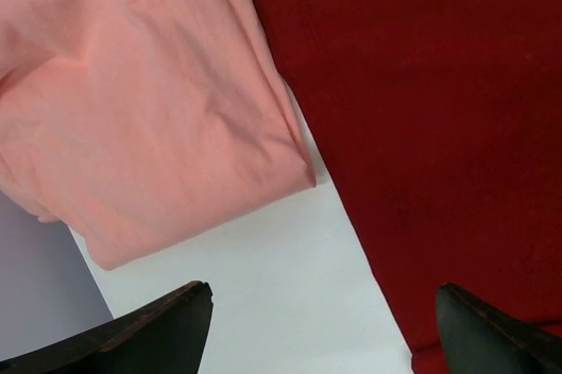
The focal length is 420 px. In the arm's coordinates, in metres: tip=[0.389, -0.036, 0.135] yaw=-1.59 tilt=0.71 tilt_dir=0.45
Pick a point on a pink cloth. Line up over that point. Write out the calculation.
Pink cloth: at (146, 125)
Going straight down, the gripper lands at: (395, 219)
Offset right in the picture ≈ -0.145 m
Offset up in the picture ≈ 0.055 m
Picture right, in the arm's axes = (cos(yaw), sin(yaw)) = (cos(-1.59), sin(-1.59)) = (-0.019, -1.000)
Picture up, in the arm's axes = (-sin(yaw), cos(yaw)) = (1.000, -0.019)
Move = offset right * picture right + offset up * picture up = -0.145 * (-0.019, -1.000) + 0.055 * (1.000, -0.019) = (0.058, 0.144) m
New position = tip + move = (0.389, -0.036) + (0.058, 0.144) = (0.447, 0.108) m
Length of the move = sqrt(0.058^2 + 0.144^2) = 0.155 m
Lined up to begin with (within 0.02 m)? 0.155 >= 0.02, so no
